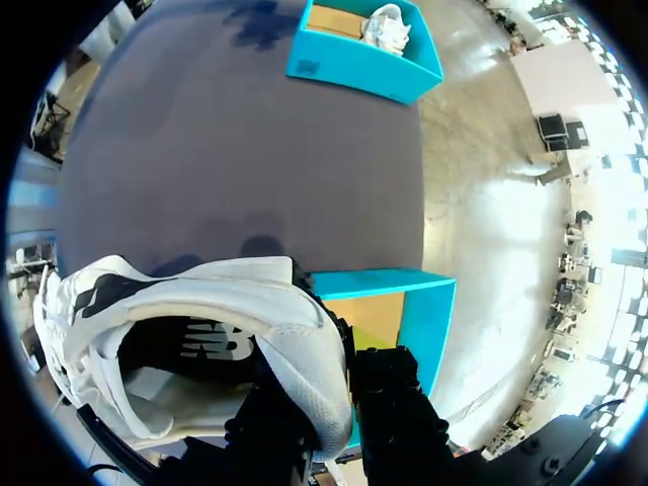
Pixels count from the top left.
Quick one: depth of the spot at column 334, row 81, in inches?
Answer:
~13.9 inches
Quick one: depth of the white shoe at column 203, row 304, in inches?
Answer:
~2.7 inches
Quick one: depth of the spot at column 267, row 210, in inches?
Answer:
~13.9 inches
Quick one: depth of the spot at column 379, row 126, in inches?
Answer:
~16.1 inches
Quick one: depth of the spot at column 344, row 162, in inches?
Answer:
~15.4 inches
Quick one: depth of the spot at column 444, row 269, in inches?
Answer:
~62.5 inches
